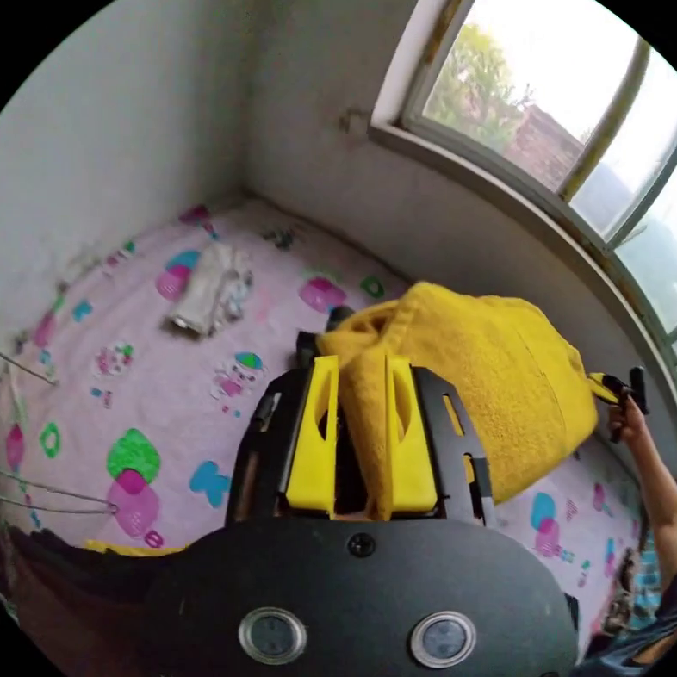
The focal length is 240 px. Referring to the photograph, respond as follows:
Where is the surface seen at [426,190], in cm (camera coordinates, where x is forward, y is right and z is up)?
(70.8, 28.7, 50.4)

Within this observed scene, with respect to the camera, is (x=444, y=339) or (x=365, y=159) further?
(x=365, y=159)

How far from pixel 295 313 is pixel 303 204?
60.1cm

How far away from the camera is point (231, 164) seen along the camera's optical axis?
39.42 inches

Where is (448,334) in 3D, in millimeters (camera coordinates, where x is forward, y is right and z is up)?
(362, 174, 9)

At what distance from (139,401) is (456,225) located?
1118 mm

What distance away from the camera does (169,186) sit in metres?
0.811

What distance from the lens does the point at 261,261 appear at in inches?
35.57

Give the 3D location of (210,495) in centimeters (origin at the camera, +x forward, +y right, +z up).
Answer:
(44.7, -30.7, -35.6)

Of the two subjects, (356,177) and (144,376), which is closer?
(144,376)

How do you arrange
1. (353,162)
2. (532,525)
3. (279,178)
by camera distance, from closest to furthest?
(532,525) → (353,162) → (279,178)

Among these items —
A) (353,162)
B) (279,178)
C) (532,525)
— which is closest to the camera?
(532,525)

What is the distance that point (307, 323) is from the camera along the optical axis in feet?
2.561

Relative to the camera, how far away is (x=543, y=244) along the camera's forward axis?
545mm

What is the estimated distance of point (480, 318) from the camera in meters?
0.390

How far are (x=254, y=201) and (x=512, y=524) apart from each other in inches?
69.85

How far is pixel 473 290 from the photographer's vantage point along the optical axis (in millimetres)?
837

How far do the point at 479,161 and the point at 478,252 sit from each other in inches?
13.77

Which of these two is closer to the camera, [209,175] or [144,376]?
[144,376]

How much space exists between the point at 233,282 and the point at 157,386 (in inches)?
16.68

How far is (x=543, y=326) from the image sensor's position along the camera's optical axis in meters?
0.456

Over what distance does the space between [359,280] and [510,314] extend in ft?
1.955

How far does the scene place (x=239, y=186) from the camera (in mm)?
1148
